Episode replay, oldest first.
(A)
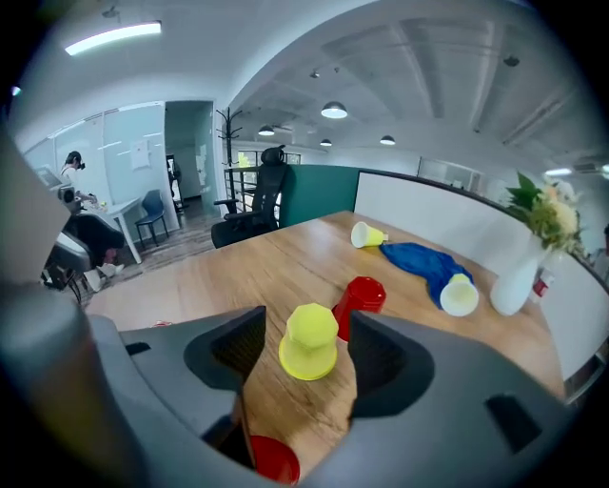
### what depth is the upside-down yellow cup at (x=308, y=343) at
Looks like 0.11 m.

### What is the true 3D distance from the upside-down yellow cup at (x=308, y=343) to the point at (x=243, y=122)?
~5.97 m

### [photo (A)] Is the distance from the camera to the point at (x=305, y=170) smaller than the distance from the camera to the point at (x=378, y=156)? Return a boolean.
true

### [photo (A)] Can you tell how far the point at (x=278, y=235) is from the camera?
About 0.44 m from the camera.

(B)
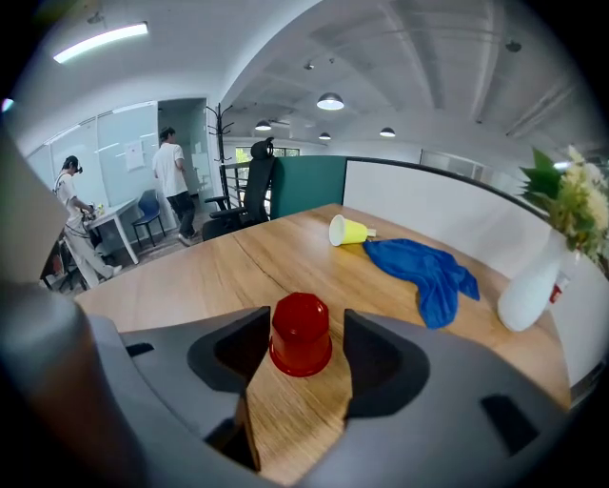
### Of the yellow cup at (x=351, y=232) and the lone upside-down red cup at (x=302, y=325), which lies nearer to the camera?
The lone upside-down red cup sits closer.

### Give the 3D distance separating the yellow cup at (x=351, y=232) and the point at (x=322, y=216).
Roughly 0.21 m in a straight line.

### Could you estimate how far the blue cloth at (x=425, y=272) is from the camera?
It's 0.23 m away.

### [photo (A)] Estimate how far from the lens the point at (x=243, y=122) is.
The depth is 3.83 m.

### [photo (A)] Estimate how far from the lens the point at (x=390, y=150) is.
Around 4.25 m.

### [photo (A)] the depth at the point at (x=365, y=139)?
4.53 m, roughly.

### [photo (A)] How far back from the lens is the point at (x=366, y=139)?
The camera is 4.51 m from the point at (x=366, y=139).

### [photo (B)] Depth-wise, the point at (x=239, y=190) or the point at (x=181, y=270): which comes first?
The point at (x=181, y=270), I think.

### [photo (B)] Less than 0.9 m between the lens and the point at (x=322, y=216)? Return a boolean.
true

